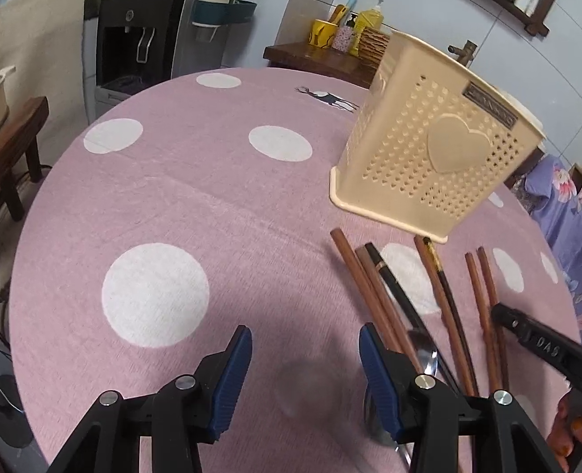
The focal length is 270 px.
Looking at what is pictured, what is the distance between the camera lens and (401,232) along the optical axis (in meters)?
0.24

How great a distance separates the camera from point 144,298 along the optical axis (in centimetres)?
14.1

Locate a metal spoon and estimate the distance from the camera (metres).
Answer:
(428, 355), 0.139 metres

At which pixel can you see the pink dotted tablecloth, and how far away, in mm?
(198, 210), 192 mm

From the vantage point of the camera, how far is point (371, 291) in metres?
0.15

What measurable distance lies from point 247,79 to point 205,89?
0.09 meters

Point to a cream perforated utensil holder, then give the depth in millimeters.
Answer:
[430,152], 179 millimeters

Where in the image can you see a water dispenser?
[135,36]

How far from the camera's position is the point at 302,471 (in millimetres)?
101

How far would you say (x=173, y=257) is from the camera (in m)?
0.16

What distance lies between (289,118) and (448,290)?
10.48 inches

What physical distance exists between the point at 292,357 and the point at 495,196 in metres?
0.48

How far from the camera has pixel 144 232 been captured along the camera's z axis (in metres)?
0.17

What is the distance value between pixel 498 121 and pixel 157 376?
271mm

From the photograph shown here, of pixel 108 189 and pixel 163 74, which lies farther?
pixel 163 74

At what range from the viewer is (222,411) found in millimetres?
65

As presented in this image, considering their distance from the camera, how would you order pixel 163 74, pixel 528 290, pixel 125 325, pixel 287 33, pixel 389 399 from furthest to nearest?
pixel 287 33
pixel 163 74
pixel 528 290
pixel 125 325
pixel 389 399

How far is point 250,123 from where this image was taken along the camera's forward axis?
291 millimetres

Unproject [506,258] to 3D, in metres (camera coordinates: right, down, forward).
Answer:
(0.281, 0.022, 0.277)

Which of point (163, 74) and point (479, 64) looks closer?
point (163, 74)

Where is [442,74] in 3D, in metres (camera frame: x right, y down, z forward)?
(0.094, -0.107, 0.132)
